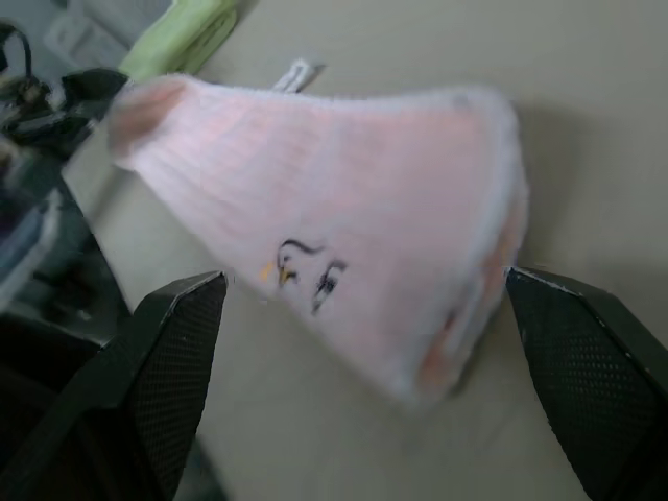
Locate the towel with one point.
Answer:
(343, 229)

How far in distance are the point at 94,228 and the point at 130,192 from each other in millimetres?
71

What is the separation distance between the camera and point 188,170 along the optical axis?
304 millimetres

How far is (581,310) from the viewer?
0.234 feet

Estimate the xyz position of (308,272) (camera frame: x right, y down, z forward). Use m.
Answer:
(-0.008, 0.009, 0.156)

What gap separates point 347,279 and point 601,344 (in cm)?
8.5

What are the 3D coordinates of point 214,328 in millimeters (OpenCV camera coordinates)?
(-26, 18, 93)

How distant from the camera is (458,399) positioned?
0.382 ft

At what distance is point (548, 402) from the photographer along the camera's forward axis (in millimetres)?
81

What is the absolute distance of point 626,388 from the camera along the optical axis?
0.200ft

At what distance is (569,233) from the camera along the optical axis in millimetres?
121

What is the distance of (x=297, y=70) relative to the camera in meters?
0.293

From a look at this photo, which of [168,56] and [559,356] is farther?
[168,56]

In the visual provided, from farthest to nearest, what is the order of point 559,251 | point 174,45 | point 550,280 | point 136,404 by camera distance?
point 174,45, point 559,251, point 550,280, point 136,404

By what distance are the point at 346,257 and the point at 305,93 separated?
0.170 metres

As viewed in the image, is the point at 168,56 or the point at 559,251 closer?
the point at 559,251

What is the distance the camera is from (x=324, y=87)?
0.265 meters

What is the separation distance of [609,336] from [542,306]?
0.065 ft
